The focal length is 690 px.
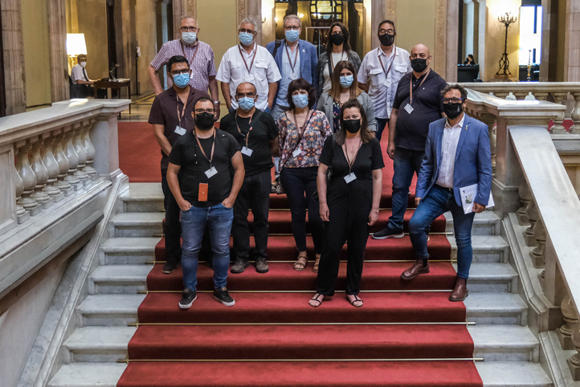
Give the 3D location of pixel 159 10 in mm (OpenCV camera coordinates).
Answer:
(-4892, -6905, 25921)

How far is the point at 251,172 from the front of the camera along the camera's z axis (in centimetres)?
578

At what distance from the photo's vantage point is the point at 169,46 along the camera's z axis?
6714mm

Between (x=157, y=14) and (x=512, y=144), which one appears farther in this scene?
(x=157, y=14)

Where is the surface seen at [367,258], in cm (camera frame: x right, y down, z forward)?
(70, 59, 626)

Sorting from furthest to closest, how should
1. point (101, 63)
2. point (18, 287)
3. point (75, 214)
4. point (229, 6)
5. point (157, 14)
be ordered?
1. point (157, 14)
2. point (101, 63)
3. point (229, 6)
4. point (75, 214)
5. point (18, 287)

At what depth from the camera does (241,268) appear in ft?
19.8

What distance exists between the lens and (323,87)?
22.3ft

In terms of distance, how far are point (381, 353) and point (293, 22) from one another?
3.31 m

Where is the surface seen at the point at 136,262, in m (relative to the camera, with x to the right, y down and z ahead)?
(-1.41, 0.62, 6.45)

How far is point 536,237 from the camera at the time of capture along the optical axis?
18.9 ft

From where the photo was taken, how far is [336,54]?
22.1 feet

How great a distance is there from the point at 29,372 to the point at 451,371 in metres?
3.12

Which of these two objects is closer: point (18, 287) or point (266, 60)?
point (18, 287)

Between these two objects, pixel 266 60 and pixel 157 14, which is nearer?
pixel 266 60

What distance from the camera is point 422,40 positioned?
42.9 feet

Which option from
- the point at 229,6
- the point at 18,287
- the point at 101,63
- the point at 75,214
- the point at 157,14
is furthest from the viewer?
the point at 157,14

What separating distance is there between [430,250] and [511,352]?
125cm

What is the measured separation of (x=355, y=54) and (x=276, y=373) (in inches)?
128

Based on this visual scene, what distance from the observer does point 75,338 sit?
5.66 metres

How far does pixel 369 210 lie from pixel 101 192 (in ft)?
8.87

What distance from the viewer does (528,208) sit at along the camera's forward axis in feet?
20.1

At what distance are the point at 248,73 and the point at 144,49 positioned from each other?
56.5ft
